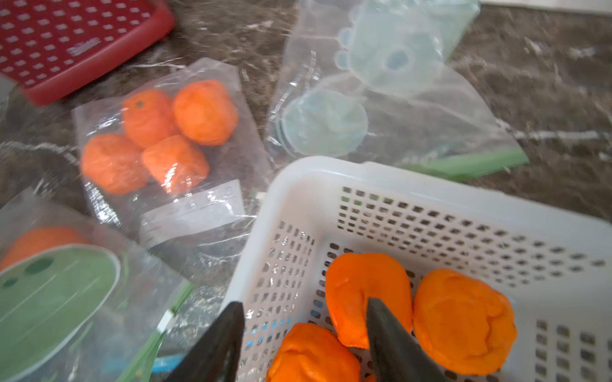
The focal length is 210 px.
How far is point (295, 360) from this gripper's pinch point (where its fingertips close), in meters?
0.088

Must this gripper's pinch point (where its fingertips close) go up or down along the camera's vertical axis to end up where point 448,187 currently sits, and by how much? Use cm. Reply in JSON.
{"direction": "up", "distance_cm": 5.2}

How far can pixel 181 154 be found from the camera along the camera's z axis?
250 mm

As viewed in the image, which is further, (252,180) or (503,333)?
(252,180)

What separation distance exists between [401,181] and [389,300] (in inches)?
3.13

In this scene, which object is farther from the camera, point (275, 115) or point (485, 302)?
point (275, 115)

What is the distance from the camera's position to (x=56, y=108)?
15.32 inches

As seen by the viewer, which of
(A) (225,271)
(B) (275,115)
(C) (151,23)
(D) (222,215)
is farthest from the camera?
(C) (151,23)

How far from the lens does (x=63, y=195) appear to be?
326 mm

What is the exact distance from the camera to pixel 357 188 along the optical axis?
0.155 m

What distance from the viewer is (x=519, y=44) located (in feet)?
0.938

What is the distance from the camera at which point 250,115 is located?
0.320 meters

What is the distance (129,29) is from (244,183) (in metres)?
0.323

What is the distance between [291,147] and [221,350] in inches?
9.37

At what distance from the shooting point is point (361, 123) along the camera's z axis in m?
0.283

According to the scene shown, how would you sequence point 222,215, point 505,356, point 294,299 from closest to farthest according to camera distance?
point 505,356, point 294,299, point 222,215

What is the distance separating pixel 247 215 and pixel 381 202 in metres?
0.172

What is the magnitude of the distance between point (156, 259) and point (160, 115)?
0.553 ft

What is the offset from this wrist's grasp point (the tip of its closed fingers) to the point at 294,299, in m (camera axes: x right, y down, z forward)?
(-0.010, 0.045, 0.104)

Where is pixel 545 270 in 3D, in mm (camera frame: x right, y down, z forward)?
(159, 50, 141)

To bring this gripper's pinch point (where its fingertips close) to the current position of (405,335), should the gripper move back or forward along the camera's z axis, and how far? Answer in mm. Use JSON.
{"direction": "back", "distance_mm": 24}

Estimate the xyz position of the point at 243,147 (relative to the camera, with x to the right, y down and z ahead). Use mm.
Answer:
(-88, -56, 304)

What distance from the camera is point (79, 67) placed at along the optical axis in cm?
34.9

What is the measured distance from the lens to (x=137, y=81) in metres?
0.378

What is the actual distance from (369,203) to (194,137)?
0.705 feet

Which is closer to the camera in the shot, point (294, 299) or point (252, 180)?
point (294, 299)

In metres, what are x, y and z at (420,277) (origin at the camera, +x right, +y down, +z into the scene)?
(0.113, 0.080, 0.209)
